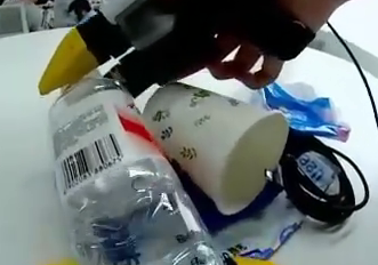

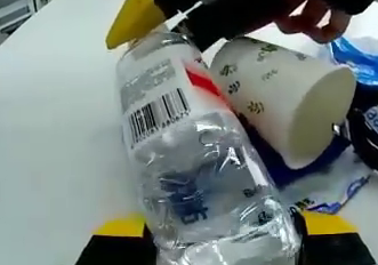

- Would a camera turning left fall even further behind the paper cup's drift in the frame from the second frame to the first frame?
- No
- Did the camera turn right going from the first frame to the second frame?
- No
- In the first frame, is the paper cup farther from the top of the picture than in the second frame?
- Yes
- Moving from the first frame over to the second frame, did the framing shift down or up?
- Down
